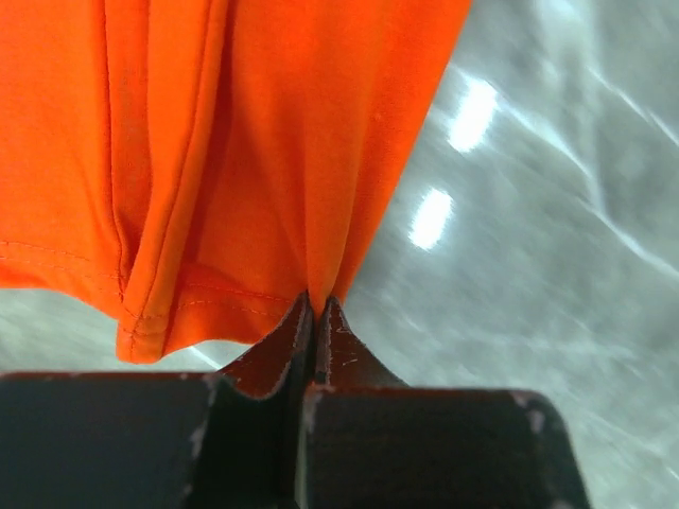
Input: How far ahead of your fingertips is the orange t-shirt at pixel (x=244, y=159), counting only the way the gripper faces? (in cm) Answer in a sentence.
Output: The forward distance from the fingertips along the gripper's pointing direction to the orange t-shirt at pixel (x=244, y=159) is 2.5 centimetres.
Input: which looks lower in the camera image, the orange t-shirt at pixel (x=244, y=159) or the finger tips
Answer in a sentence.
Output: The finger tips are lower in the camera image.
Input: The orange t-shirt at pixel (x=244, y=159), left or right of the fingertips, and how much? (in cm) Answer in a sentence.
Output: In the left-right direction, the orange t-shirt at pixel (x=244, y=159) is displaced from the claw by 2.4 centimetres left.
